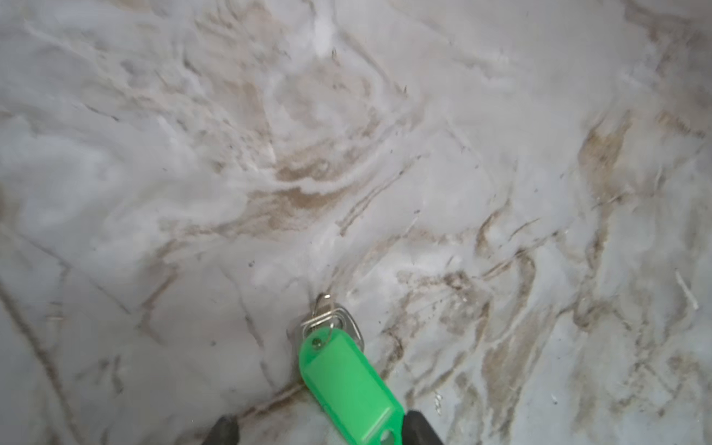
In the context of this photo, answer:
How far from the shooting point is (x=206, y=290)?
0.413 ft

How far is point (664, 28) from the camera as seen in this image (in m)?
0.260

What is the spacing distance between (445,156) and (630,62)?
0.149 m

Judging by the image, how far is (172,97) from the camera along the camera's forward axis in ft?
0.469

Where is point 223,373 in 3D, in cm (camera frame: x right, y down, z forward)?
(-4.6, 4.8, 12.0)

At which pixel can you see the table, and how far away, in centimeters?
[28,111], 12.4 centimeters

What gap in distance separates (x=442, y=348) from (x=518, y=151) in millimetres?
101

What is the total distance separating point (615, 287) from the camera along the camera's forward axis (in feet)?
0.605

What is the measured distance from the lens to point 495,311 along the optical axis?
0.160 metres

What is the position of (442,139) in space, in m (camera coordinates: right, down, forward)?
(0.040, -0.036, 0.179)

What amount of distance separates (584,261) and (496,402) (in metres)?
0.079

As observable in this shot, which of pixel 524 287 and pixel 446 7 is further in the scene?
pixel 446 7

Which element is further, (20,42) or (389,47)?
(389,47)

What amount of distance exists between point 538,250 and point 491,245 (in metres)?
0.024

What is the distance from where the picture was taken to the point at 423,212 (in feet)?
0.538

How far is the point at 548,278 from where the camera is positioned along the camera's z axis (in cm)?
17.4

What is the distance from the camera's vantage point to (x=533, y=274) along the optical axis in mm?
172

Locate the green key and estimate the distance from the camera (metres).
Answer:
(348, 394), 0.126 metres

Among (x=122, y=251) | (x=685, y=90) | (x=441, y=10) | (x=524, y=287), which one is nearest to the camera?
(x=122, y=251)
